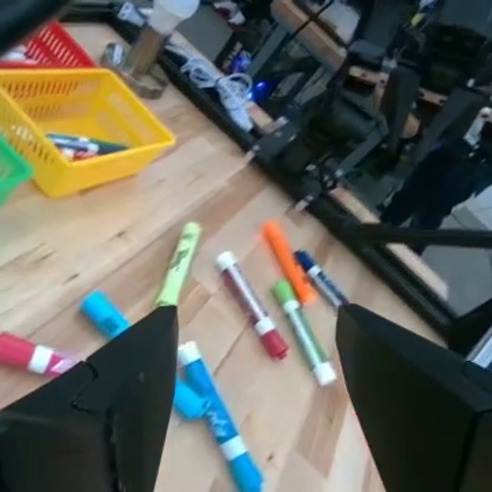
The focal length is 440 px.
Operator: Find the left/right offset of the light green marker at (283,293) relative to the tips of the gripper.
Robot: right by 56 millimeters
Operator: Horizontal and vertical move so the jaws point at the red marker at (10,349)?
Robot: left by 143 millimeters; down by 97 millimeters
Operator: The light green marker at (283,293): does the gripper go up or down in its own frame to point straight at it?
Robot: down
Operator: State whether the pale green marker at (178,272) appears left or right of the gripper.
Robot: left
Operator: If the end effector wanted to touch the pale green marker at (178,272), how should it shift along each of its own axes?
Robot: left by 50 millimeters; down by 101 millimeters; forward by 275 millimeters
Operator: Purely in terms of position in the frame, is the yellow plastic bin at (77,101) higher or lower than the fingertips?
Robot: higher
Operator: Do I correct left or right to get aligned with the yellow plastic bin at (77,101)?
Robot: left
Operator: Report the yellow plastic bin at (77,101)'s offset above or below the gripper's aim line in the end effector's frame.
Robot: up by 44 millimeters
